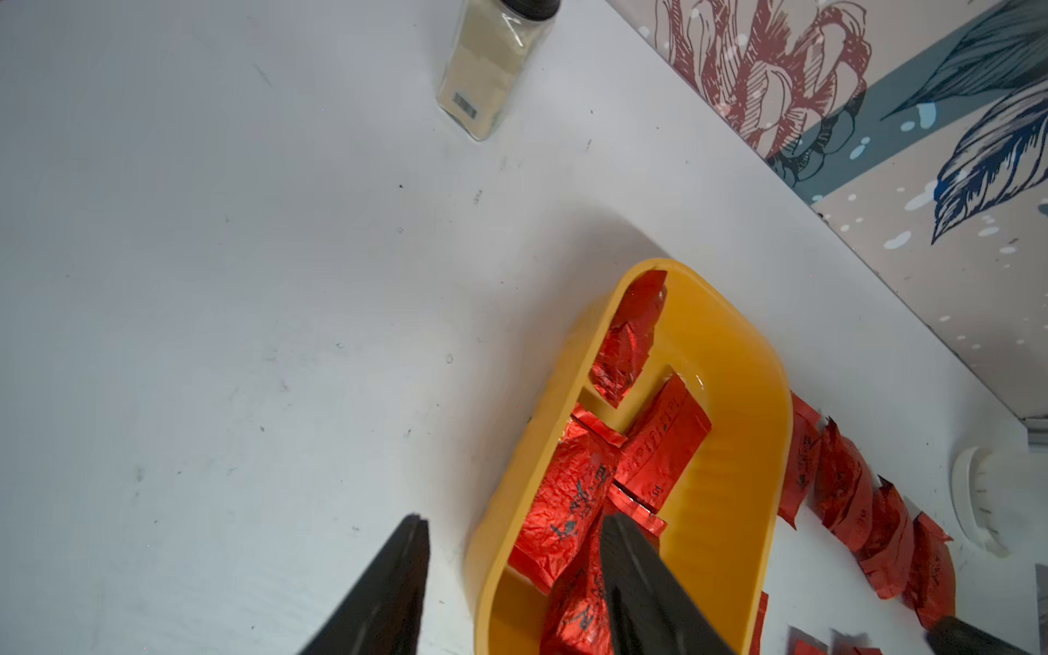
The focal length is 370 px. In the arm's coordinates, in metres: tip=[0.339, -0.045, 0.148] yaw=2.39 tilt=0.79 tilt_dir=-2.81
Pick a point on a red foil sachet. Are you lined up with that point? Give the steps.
Red foil sachet: pixel (620, 360)
Where the gripper would land if it went straight down: (421, 459)
Error right in the image ≈ 0.109 m
Error up in the image ≈ 0.054 m
Image right, in the arm's axes = (cos(yaw), sin(yaw)) = (cos(2.39), sin(2.39)) = (-0.731, 0.683)
Image up, in the arm's axes = (-sin(yaw), cos(yaw)) = (-0.683, -0.731)
Move = error right × image right + error up × image up = 0.109 × (-0.731, 0.683) + 0.054 × (-0.683, -0.731) = (-0.117, 0.035) m
Target = tip + move = (0.339, -0.045) + (-0.117, 0.035) = (0.222, -0.010) m
Distance to move = √((-0.117)² + 0.035²) = 0.122 m
Lined up (within 0.02 m)? 0.122 ≥ 0.02, so no
